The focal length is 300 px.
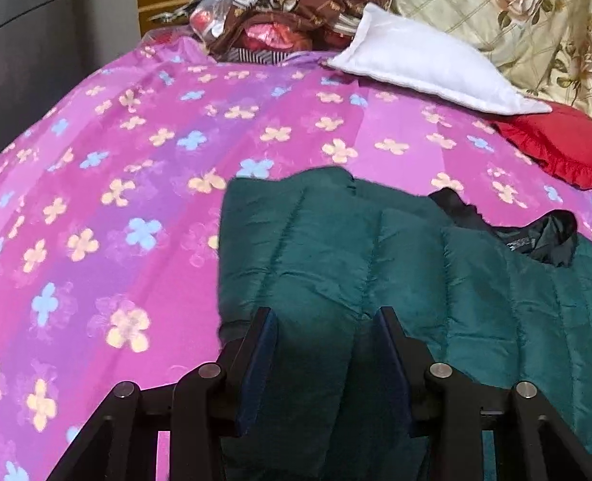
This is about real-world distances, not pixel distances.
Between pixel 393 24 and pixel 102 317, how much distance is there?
0.722 metres

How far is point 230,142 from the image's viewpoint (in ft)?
1.084

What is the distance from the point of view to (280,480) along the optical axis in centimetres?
10.6

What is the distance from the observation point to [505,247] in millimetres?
174

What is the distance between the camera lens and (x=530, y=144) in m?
0.360

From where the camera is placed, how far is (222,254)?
16.8cm

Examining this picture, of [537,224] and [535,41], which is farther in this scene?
[535,41]

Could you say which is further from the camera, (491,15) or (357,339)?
(491,15)

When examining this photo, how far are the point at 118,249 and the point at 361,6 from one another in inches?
30.85

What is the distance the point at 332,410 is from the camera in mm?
115

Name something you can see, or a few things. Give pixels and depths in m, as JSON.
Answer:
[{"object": "dark green quilted jacket", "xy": [494, 301], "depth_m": 0.145}, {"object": "white pillow", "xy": [426, 61], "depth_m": 0.429}, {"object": "pink flowered bedspread", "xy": [110, 205], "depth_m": 0.263}]

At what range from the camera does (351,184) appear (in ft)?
0.725

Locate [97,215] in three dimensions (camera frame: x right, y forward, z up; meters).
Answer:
(-0.207, 0.255, 0.025)

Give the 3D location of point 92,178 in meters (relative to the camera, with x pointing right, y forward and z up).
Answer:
(-0.252, 0.293, 0.073)

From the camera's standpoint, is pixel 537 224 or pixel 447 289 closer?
pixel 447 289

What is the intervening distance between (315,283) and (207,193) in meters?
0.169

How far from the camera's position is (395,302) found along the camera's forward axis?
14.7cm

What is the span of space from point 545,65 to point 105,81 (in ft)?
3.639
